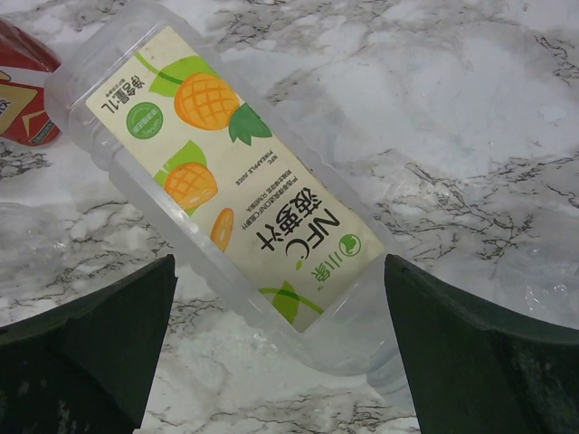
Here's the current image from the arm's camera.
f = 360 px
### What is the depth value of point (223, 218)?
Around 14.8 cm.

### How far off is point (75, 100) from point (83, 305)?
Around 10.9 cm.

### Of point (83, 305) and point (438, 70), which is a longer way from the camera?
Point (438, 70).

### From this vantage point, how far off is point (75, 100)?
Around 16.0 cm.

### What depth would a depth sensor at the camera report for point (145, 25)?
Around 15.5 cm.

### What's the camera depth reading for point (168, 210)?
Around 15.3 cm.

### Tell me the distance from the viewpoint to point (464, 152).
Around 21.3 cm.

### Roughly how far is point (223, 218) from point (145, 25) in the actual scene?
Around 9.3 cm.

